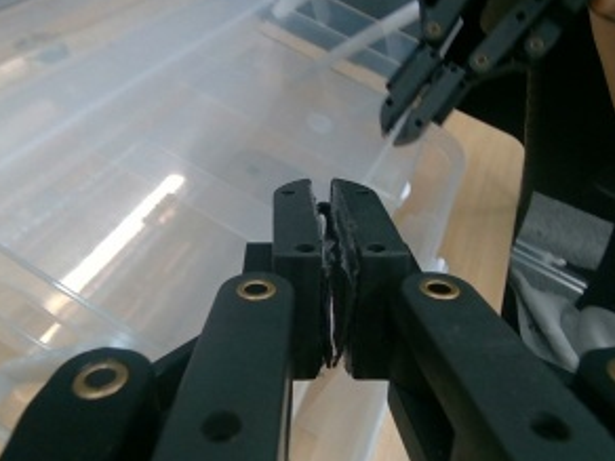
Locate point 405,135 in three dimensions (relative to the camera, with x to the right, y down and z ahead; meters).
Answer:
(0.043, -0.042, 0.206)

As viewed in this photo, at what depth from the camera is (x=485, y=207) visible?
480mm

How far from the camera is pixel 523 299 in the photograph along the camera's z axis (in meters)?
0.492

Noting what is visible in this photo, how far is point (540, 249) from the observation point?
4.695 feet

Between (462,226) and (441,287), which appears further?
(462,226)

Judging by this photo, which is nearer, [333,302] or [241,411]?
[241,411]

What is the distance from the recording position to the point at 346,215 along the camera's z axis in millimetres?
99

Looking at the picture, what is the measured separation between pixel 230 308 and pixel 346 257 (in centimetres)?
2.8

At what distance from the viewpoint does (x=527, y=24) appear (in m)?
0.195

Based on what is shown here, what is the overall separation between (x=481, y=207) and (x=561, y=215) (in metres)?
1.295

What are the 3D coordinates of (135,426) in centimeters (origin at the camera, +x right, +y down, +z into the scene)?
(-2.1, 2.4, 5.4)

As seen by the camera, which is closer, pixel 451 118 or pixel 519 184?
pixel 519 184

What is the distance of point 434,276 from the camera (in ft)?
0.260

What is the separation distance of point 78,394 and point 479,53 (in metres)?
0.203

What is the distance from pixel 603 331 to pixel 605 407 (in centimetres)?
42.6

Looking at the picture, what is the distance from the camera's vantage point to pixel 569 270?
4.571ft

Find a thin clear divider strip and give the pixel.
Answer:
(348, 43)

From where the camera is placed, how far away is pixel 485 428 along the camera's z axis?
0.050 meters
